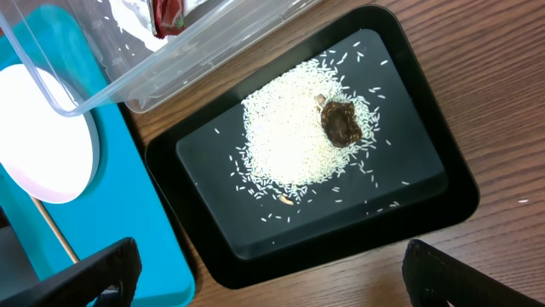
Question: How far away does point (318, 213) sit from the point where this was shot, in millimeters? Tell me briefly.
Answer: The depth of point (318, 213) is 294 mm.

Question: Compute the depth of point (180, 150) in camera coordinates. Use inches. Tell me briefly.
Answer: The range from the camera to point (180, 150) is 12.9 in.

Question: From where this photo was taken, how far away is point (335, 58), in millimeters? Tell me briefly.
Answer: The range from the camera to point (335, 58) is 251 mm.

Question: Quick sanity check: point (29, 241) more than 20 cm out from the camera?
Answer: Yes

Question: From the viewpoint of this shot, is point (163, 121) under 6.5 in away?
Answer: No

